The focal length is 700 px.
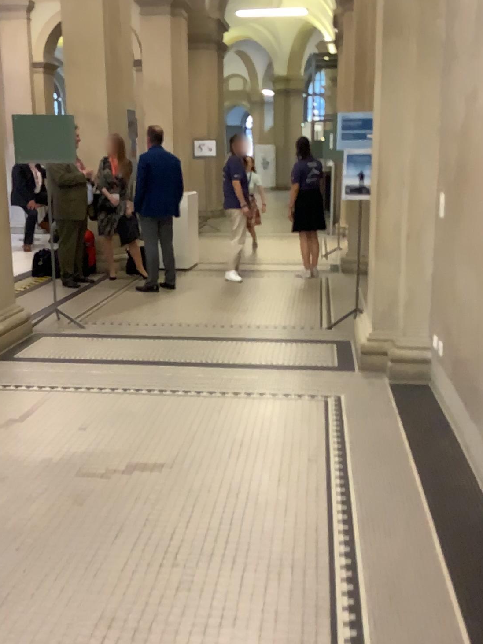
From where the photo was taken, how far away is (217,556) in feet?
8.63

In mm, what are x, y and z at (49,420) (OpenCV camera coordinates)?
(-1071, 551, 3922)

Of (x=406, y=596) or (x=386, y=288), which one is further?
(x=386, y=288)

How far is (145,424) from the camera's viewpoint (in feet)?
12.8

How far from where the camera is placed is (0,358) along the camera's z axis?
4.90m

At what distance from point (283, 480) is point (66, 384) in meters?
1.88

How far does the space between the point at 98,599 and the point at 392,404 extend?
2.29 m

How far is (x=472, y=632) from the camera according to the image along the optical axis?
2.23 meters

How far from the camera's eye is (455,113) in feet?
12.5

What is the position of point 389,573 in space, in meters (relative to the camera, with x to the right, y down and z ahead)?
(0.52, 0.89, 2.54)

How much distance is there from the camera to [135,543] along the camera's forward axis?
2.72m

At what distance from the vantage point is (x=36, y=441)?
12.0ft

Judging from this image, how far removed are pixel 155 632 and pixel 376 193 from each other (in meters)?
3.38

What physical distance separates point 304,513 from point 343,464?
53cm

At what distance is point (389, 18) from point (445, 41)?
72cm

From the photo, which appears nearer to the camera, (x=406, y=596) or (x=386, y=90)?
(x=406, y=596)

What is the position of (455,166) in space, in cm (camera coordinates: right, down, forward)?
(120, -87, 390)

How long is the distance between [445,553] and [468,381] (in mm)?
1066

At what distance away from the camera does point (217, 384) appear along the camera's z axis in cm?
458

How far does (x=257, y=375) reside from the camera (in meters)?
4.76
